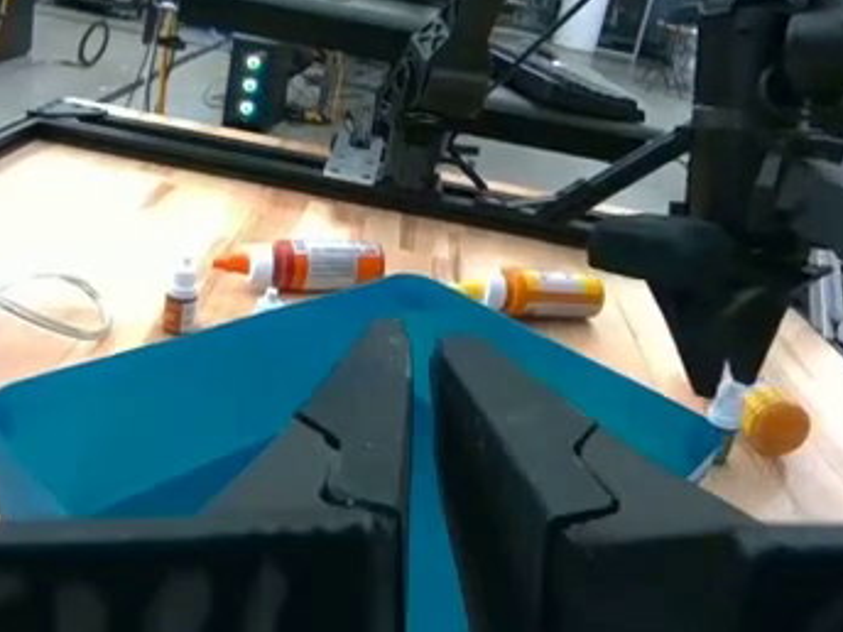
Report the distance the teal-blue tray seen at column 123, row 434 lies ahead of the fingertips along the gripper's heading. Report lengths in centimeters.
18.6cm
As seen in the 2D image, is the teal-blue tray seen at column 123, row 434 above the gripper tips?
No
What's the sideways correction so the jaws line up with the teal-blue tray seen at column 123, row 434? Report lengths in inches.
Left: 4.3in
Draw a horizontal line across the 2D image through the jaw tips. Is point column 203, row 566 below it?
Yes
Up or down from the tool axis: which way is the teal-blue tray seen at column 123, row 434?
Down
